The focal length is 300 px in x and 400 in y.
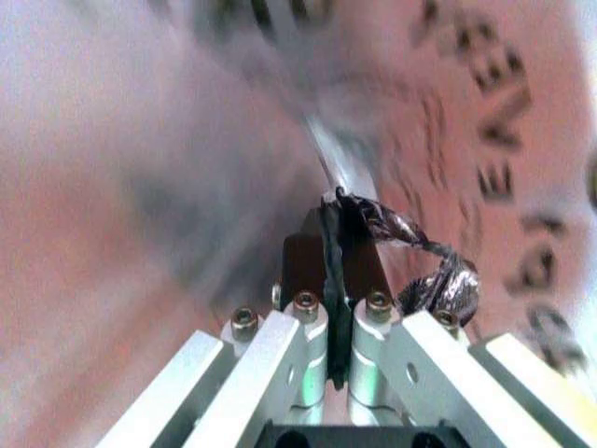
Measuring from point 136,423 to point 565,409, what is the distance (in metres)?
0.086

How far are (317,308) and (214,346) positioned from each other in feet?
0.102

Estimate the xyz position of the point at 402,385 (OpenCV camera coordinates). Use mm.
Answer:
(27, 31, 78)

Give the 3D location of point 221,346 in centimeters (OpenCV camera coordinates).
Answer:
(-1.9, 2.3, 7.7)

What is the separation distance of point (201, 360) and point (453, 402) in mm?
57

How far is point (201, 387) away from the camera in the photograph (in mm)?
70

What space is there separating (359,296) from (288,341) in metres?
0.033

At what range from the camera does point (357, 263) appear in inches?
4.29

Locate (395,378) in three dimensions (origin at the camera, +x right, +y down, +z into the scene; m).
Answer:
(0.026, 0.031, 0.081)

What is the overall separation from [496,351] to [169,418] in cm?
7.5

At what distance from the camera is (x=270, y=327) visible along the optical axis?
7.8 centimetres

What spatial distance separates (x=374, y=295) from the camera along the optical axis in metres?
0.092

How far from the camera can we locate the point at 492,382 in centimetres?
6.1

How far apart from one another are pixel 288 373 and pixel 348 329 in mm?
29

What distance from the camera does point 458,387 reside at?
61 mm

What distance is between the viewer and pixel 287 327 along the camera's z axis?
78mm

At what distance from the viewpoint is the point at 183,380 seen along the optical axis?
68 mm

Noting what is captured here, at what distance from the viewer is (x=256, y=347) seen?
0.073m
